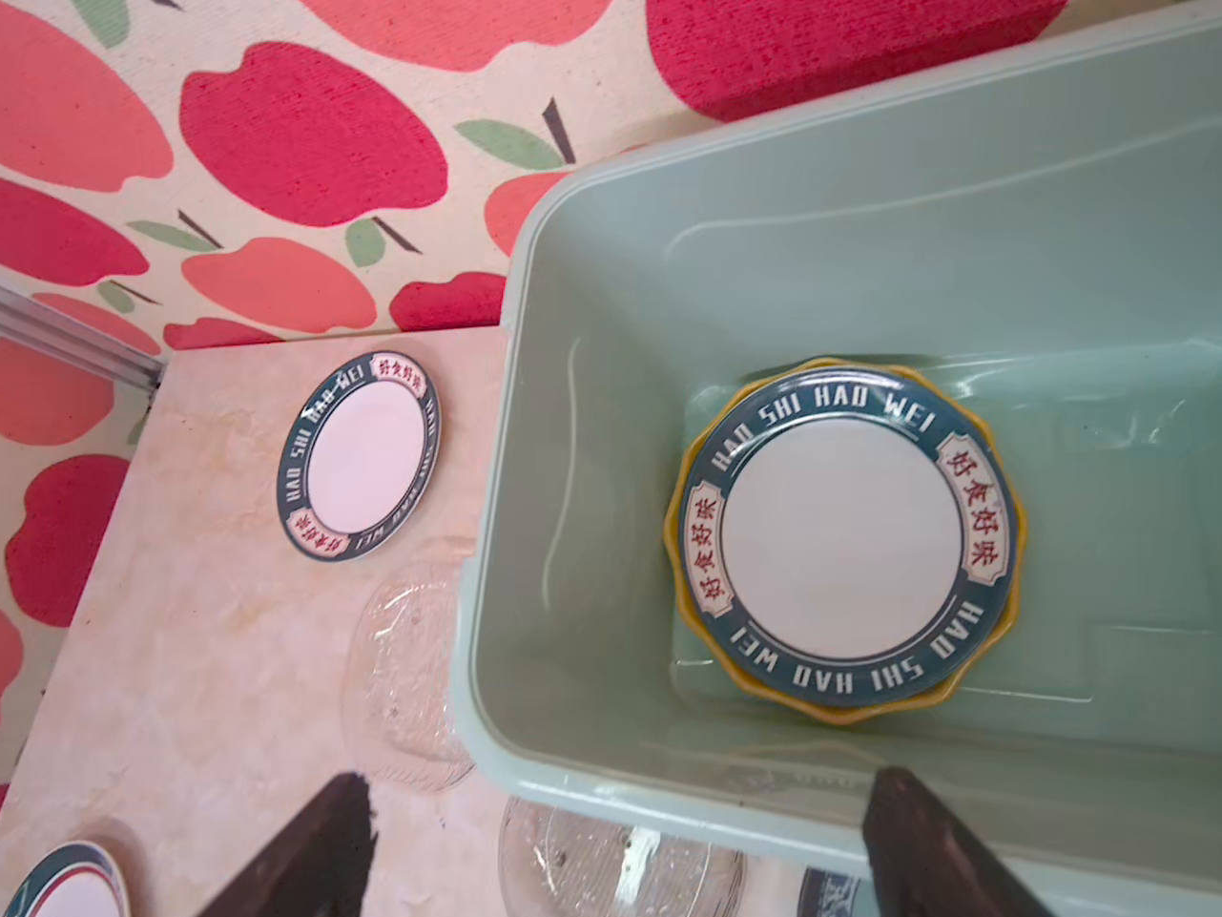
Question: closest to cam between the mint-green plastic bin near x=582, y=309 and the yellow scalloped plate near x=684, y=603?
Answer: The mint-green plastic bin.

